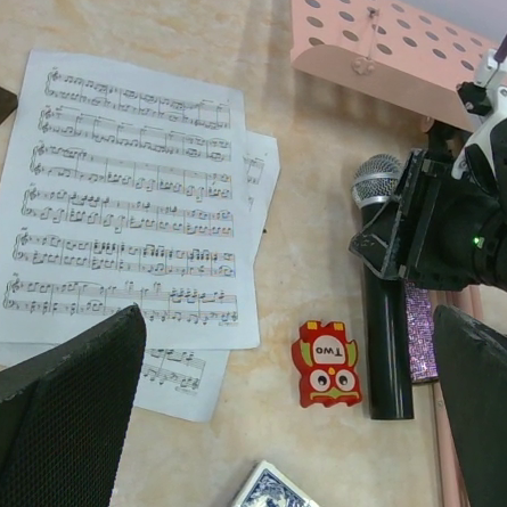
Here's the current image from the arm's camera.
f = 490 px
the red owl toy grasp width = 52 millimetres
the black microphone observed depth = 506 millimetres
